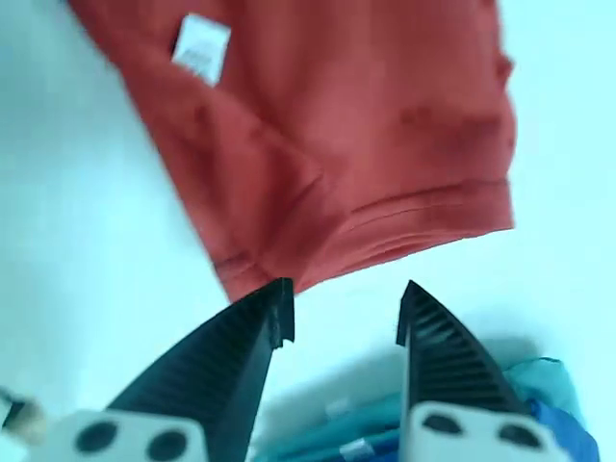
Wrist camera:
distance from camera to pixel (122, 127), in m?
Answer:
0.177 meters.
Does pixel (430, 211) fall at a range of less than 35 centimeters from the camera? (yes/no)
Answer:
Yes.
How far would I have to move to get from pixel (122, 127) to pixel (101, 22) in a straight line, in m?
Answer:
0.039 meters.
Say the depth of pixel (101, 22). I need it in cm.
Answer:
16.2 centimeters.
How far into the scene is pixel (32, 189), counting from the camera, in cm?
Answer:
18.5 centimeters.
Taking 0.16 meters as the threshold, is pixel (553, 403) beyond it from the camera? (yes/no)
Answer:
Yes.
